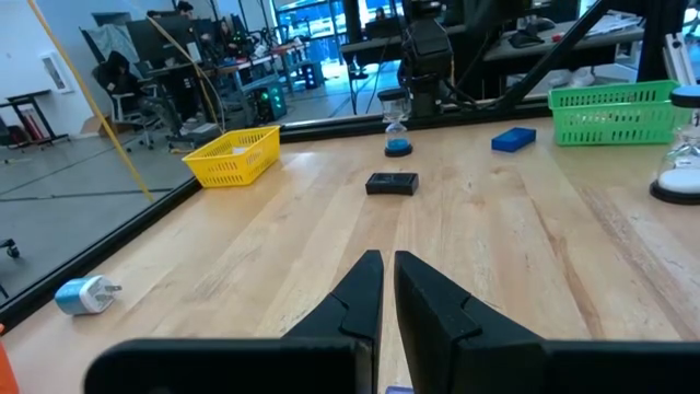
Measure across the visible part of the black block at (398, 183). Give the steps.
Physical size ≈ 6.6 cm
Edges: (365, 183), (418, 183)
Apparent size = 418 - 365 = 53 px
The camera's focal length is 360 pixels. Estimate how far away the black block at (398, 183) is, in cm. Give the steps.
Distance from the camera = focal length × physical size / apparent size = 360 × 6.6 / 53 = 44.8 cm
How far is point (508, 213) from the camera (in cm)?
35.8
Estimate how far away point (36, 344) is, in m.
0.306
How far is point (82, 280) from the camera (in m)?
0.327
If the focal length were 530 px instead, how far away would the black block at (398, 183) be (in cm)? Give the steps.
Distance from the camera = focal length × physical size / apparent size = 530 × 6.6 / 53 = 66.0 cm
